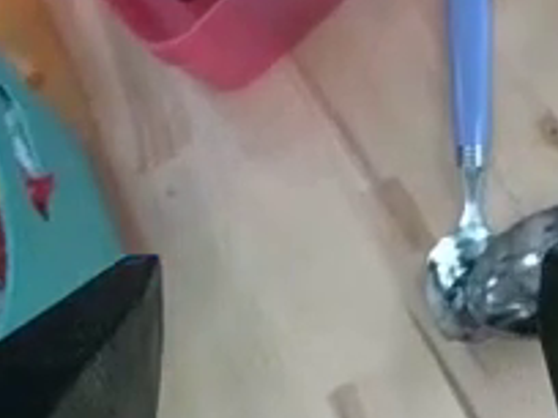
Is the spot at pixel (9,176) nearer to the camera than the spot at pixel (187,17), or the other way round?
the spot at pixel (9,176)
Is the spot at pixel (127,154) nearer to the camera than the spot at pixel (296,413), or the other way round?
the spot at pixel (296,413)
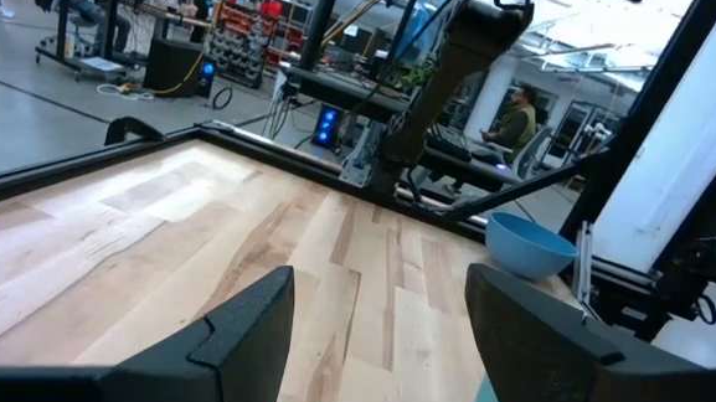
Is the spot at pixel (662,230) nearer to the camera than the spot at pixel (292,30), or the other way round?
the spot at pixel (662,230)
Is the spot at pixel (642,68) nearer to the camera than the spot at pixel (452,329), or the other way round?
the spot at pixel (452,329)
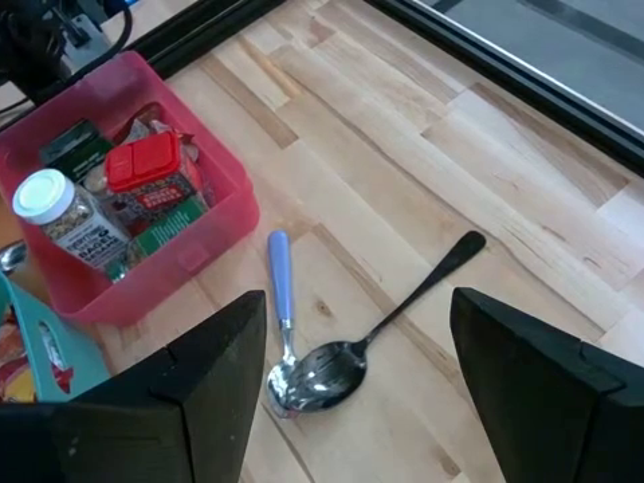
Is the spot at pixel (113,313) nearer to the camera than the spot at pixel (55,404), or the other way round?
the spot at pixel (55,404)
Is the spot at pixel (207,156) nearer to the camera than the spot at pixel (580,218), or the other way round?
the spot at pixel (580,218)
